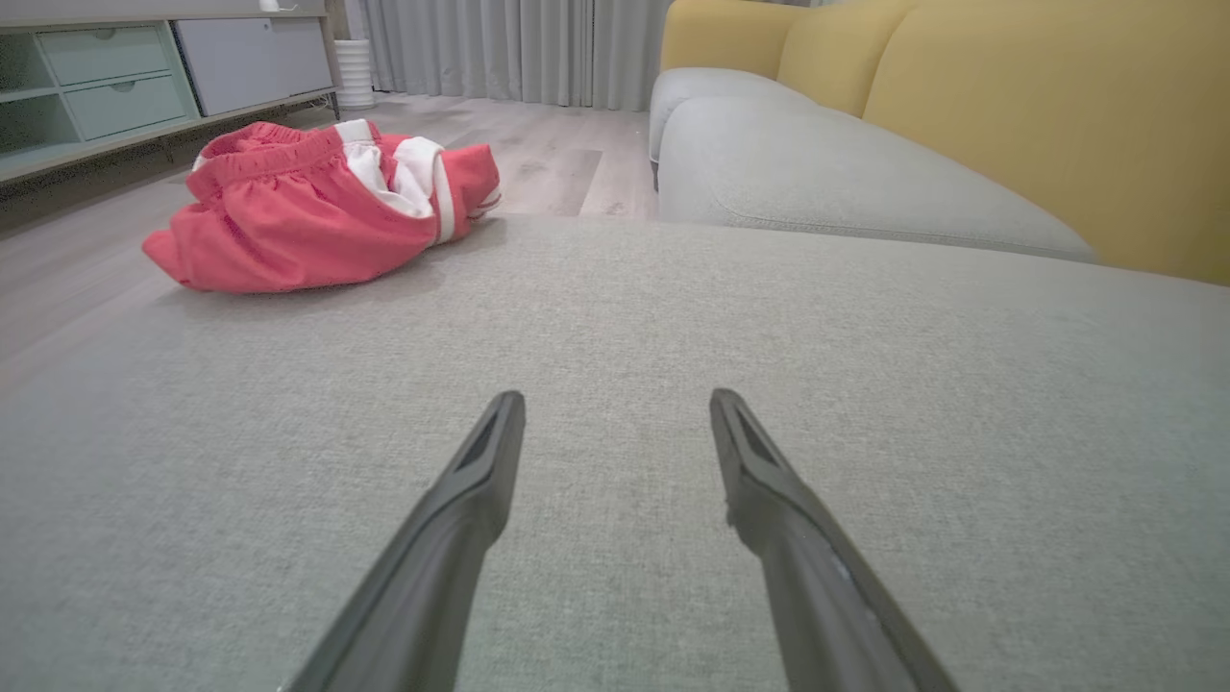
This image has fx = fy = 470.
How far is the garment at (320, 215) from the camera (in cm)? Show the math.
Actual size ≈ 9.6 cm
Edge pixels: (318, 129), (323, 286)
Apparent size = √((323 − 318)² + (286 − 129)²) = 157 px
Distance from the camera = focal length × actual size / apparent size = 470 × 9.6 / 157 = 28.7 cm
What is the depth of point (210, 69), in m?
1.669
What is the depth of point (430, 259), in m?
0.334
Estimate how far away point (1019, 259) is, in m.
0.401
